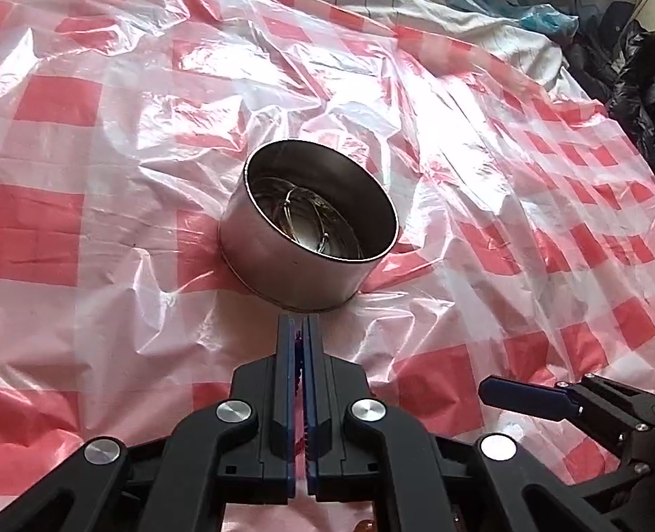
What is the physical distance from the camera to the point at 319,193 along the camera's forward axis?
28.7cm

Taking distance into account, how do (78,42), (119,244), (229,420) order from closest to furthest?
(229,420) → (119,244) → (78,42)

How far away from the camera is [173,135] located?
0.26 m

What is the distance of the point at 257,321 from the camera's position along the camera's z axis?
0.731 feet

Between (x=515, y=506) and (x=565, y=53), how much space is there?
1.28 m

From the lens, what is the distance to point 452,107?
0.49 metres

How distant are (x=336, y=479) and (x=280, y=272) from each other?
0.16 m

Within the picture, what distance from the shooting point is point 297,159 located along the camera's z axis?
0.885 ft

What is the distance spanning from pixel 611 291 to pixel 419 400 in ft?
1.07

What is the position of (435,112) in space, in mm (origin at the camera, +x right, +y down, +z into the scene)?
(134, -181, 473)

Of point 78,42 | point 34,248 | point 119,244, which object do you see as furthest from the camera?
point 78,42

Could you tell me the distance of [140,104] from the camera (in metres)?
0.26

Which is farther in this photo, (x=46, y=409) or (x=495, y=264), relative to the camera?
(x=495, y=264)

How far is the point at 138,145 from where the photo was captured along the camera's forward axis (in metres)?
0.24

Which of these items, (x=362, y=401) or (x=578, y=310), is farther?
(x=578, y=310)

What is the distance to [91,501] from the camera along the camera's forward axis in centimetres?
5.3

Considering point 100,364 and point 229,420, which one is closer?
point 229,420

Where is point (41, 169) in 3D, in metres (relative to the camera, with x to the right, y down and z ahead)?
(-0.160, -0.051, 0.193)

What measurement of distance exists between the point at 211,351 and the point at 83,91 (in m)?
0.20

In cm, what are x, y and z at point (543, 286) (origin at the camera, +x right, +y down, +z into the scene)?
(20.4, 2.3, 36.1)

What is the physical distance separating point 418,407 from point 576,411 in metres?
0.09

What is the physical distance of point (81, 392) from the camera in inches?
6.37

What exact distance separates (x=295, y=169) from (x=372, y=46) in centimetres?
34.9
